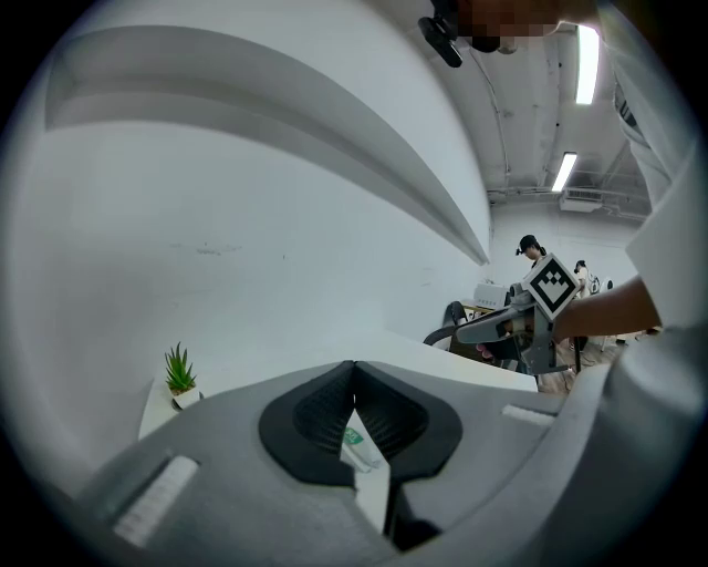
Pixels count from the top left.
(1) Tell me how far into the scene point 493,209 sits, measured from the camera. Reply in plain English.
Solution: Point 493,209 sits 3.39 m from the camera.
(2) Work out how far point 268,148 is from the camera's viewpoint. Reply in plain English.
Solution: By my estimate, point 268,148 is 0.34 m from the camera.
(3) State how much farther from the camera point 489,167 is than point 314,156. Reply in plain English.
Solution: The range offset of point 489,167 beyond point 314,156 is 1.81 m.
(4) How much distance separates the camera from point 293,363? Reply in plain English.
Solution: Looking through the camera, point 293,363 is about 0.42 m away.
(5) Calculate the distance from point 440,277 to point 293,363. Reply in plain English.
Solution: From point 440,277 to point 293,363 it is 1.22 m.
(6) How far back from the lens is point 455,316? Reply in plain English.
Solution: Looking through the camera, point 455,316 is about 1.37 m away.
